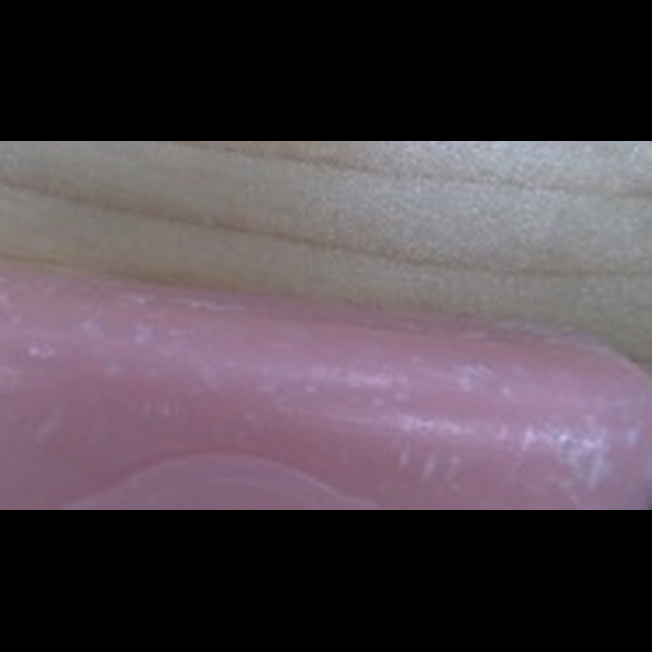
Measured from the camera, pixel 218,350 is 2.5 inches away.
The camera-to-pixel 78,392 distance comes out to 2.4 inches.
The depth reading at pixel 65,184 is 3.4 inches.
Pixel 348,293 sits 3.7 inches from the camera.
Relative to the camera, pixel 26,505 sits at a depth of 2.4 inches.
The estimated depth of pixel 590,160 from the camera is 3.8 inches.
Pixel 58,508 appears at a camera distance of 2.4 inches.
